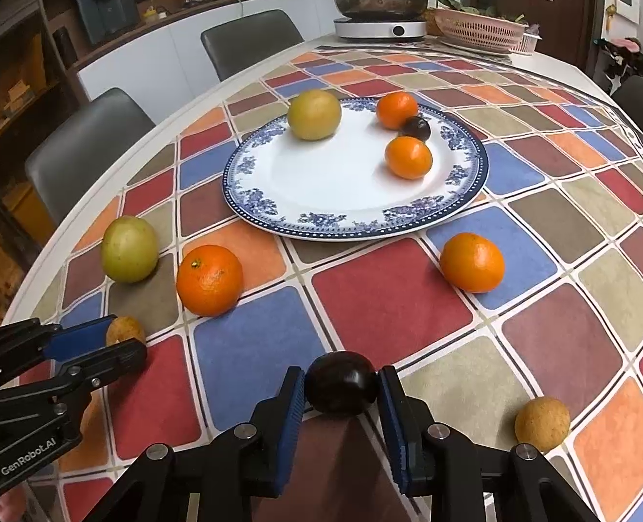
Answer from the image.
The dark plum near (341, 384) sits 108 millimeters from the camera.
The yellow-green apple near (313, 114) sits 238 millimeters from the camera.
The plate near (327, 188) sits 214 millimeters from the camera.
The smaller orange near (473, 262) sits 132 millimeters from the camera.
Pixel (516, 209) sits 180 millimeters from the camera.
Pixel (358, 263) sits 171 millimeters from the camera.
